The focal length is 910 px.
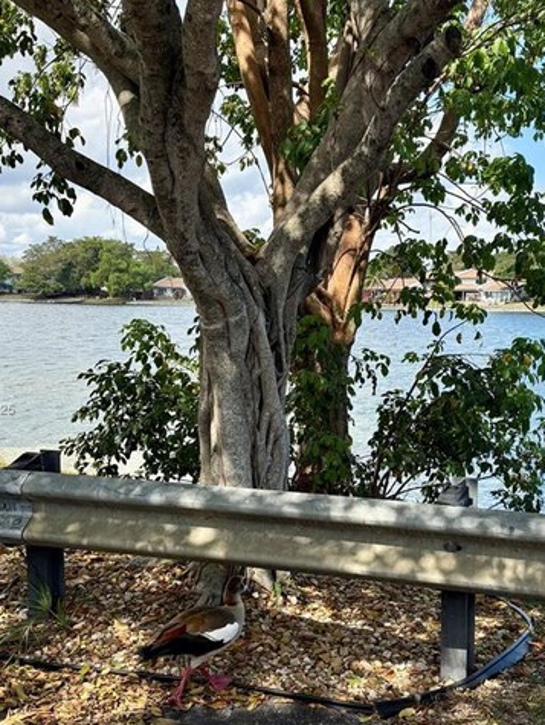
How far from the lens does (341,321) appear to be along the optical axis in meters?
7.24

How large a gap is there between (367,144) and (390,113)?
0.62 feet

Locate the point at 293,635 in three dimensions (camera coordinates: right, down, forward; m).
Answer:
(0.11, 1.35, 4.40)

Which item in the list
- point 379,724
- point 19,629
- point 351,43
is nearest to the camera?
point 379,724

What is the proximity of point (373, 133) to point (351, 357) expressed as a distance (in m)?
3.11

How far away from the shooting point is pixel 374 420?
8.52m

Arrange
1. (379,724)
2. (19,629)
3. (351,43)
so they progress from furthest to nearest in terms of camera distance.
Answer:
(351,43) > (19,629) > (379,724)

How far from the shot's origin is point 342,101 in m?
4.93

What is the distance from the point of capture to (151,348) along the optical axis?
286 inches

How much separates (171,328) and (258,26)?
2.54 metres

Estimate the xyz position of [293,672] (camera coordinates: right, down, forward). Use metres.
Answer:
(0.10, 1.40, 4.01)

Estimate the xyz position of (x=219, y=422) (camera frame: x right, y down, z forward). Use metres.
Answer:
(-0.29, 0.33, 4.98)

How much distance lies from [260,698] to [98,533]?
1055mm

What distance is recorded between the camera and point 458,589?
11.9 feet

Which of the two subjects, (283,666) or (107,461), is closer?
(283,666)

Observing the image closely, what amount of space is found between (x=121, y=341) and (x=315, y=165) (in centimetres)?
283

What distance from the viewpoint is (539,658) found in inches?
166

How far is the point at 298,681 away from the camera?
12.9ft

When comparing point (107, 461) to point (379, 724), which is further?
point (107, 461)

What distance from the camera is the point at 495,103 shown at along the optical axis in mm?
5937

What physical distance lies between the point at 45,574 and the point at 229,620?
1.06 m

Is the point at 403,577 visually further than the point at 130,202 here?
No

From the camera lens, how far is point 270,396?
514 centimetres
